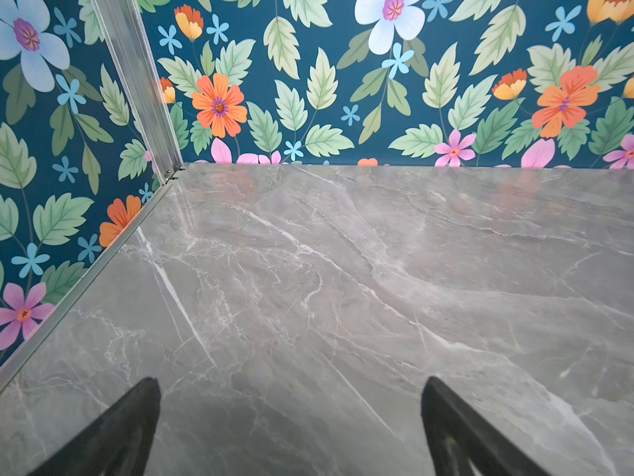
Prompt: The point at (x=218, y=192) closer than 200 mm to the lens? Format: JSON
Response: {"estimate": false}

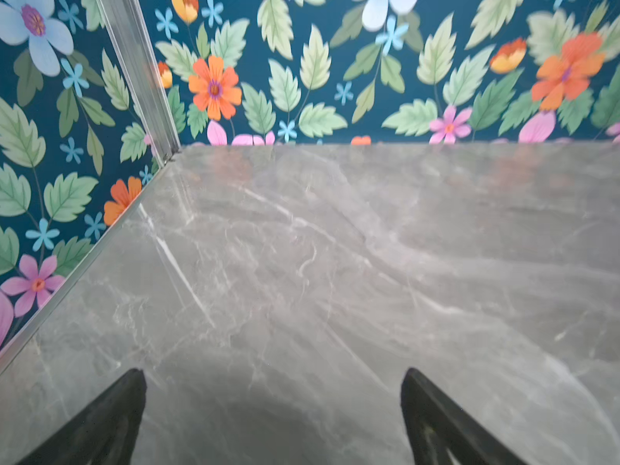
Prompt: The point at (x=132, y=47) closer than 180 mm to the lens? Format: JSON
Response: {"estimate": false}

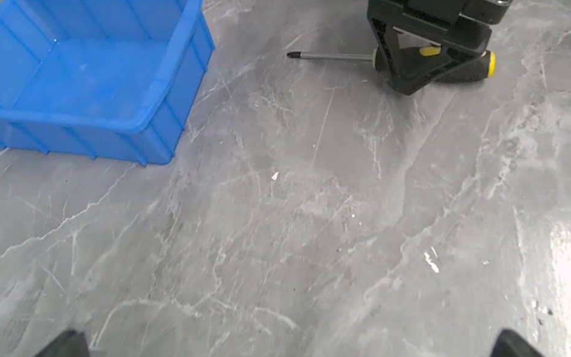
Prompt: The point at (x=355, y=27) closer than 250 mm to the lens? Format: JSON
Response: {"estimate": false}

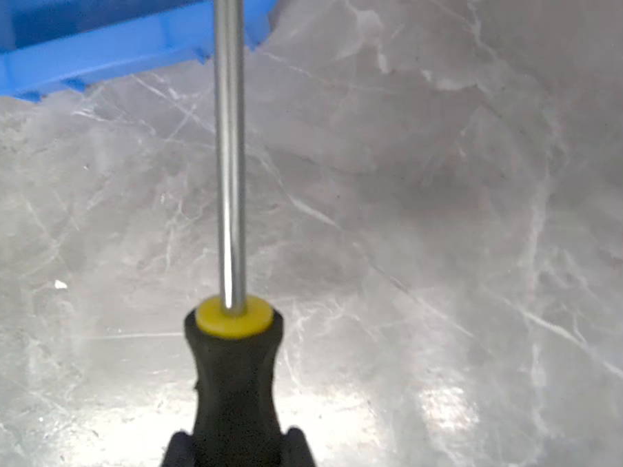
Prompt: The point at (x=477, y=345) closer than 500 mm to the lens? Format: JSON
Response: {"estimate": true}

